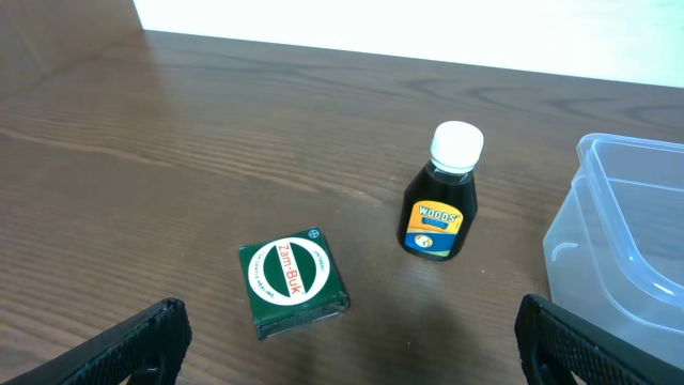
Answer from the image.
The true width of the dark bottle at (440,199) is 5 centimetres.
Edge to edge, the white cap at (460,139) spans 3 centimetres.
Seen from the camera, the white cap at (460,139) lies at a depth of 22 centimetres.
